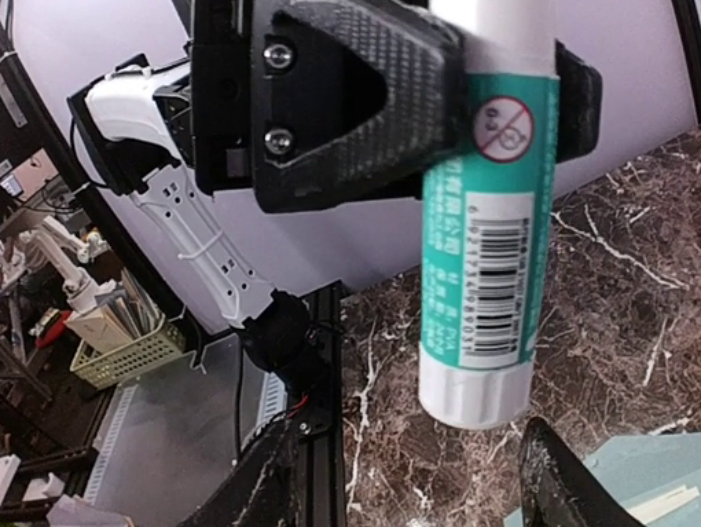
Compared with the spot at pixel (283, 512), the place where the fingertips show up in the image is higher.
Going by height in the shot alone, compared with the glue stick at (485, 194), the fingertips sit lower.
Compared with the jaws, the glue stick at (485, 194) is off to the right.
